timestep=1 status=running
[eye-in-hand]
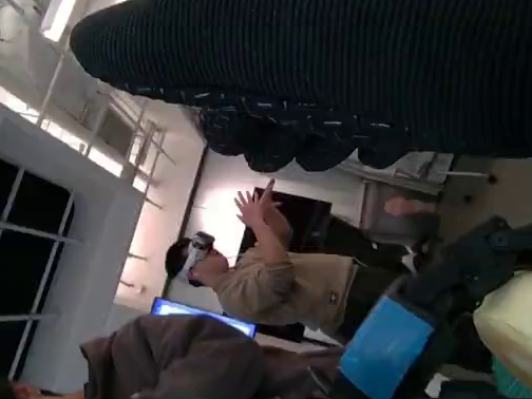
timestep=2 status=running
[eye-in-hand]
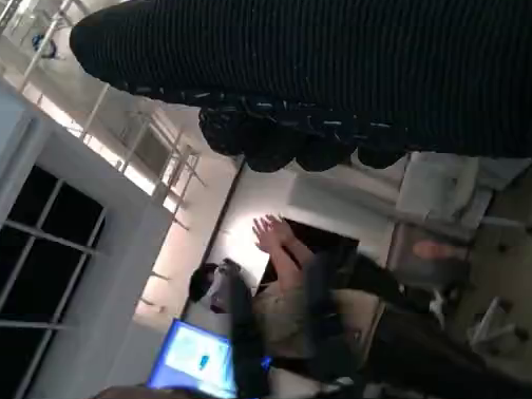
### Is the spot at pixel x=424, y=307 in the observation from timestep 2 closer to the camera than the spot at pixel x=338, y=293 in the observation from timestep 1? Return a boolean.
False

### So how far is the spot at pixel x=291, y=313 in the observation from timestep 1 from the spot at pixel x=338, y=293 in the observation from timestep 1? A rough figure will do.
Approx. 0.2 meters.

